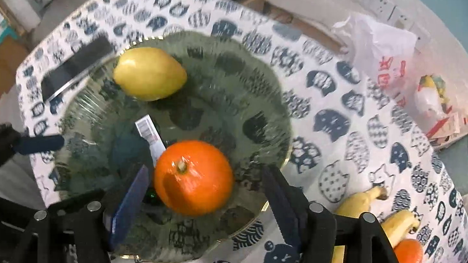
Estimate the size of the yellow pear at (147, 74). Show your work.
True size: about 6.7 cm
Edge pixels: (127, 95), (168, 54)
Size in the image = sqrt((168 - 127)^2 + (95 - 54)^2) = 58 px
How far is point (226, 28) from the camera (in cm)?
26.4
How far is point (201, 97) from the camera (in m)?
0.241
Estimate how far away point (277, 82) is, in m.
0.167
